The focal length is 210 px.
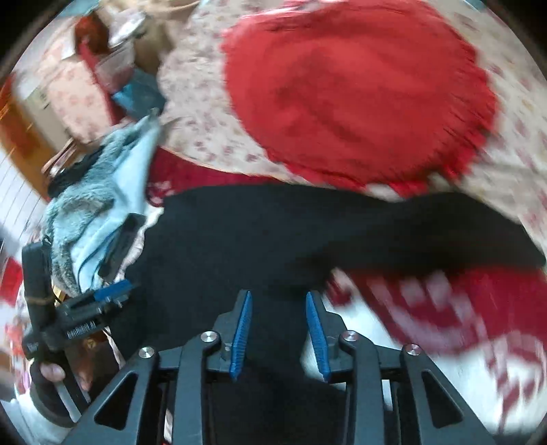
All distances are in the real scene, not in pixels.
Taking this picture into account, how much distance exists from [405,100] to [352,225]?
6.22 inches

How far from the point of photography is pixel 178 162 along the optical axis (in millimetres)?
445

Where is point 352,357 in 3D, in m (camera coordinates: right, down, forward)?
(0.030, 0.044, 0.069)

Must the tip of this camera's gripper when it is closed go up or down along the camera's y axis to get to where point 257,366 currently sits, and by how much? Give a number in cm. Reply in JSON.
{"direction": "down", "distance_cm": 5.9}

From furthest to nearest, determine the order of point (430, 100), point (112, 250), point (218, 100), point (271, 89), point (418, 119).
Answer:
point (218, 100)
point (112, 250)
point (271, 89)
point (418, 119)
point (430, 100)

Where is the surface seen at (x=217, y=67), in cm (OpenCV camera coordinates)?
(-15.7, -47.7, 41.2)

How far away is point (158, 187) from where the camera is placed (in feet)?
1.430

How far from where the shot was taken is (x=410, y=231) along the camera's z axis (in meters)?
0.152

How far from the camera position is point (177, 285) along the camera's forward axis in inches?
8.38

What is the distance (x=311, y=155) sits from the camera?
0.284 metres

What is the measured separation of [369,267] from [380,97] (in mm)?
184

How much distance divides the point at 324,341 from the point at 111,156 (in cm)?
59.1

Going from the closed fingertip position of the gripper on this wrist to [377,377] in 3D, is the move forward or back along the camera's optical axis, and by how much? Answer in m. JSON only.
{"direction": "back", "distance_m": 0.076}

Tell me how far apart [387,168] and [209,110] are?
0.474 metres

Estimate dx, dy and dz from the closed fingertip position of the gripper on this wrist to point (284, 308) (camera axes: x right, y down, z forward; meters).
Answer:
(0.006, 0.017, 0.038)

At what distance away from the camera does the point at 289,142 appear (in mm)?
287

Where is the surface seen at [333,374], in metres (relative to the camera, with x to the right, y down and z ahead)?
(0.022, 0.049, 0.065)

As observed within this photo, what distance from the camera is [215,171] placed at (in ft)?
1.303

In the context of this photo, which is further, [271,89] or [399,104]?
[271,89]

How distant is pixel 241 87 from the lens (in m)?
0.260

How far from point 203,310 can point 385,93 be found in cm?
29.7

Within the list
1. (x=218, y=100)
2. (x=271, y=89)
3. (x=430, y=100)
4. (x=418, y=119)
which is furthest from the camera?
(x=218, y=100)

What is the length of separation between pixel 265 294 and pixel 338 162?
0.671 ft

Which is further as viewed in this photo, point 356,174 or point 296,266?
point 356,174

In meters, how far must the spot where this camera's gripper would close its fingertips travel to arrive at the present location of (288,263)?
0.048

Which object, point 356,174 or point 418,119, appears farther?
point 356,174

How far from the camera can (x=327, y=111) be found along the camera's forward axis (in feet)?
0.708
